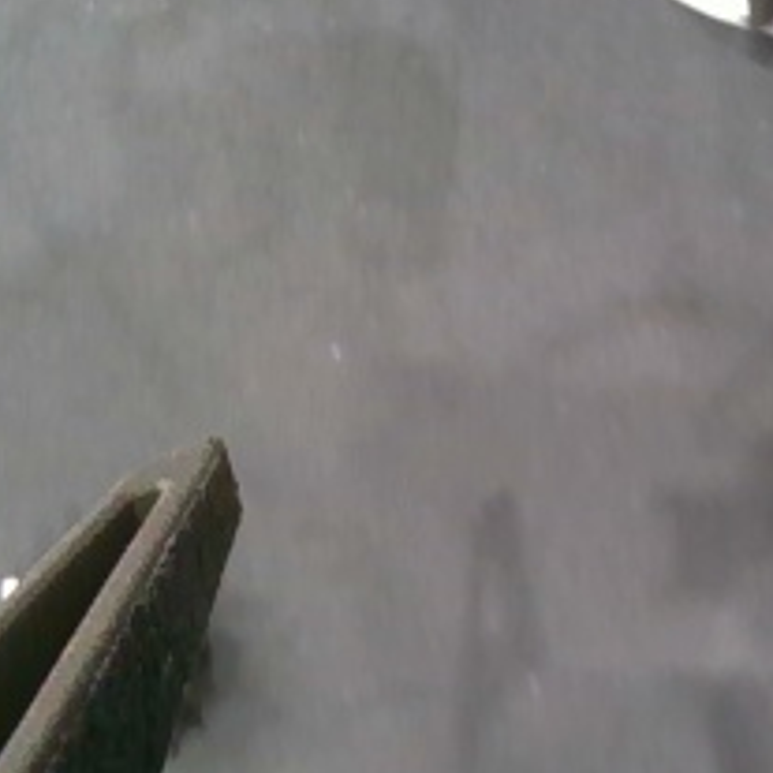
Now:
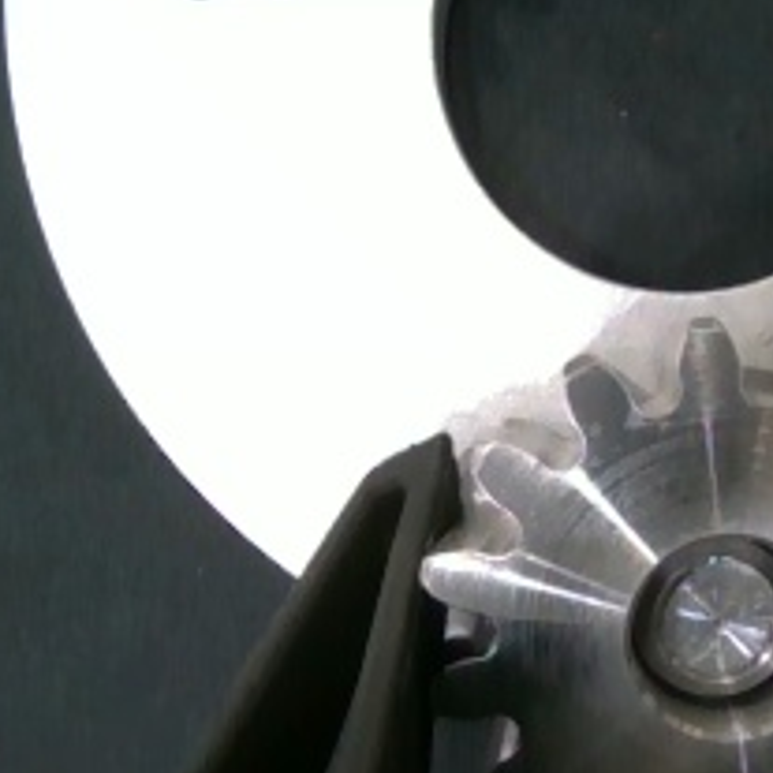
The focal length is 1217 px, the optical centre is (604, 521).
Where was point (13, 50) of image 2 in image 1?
out of view
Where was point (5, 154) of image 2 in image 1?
out of view
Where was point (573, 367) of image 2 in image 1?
out of view
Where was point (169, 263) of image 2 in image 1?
out of view
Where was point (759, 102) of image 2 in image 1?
out of view
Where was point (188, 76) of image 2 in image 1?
out of view
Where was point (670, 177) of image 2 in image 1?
out of view
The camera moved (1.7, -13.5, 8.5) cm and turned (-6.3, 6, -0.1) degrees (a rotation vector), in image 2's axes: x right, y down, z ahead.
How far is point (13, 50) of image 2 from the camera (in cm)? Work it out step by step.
In image 1: out of view, so can't triangulate
Depth by eye ≈ 12.1 cm
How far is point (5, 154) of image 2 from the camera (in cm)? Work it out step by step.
In image 1: out of view, so can't triangulate
Depth by eye ≈ 12.9 cm
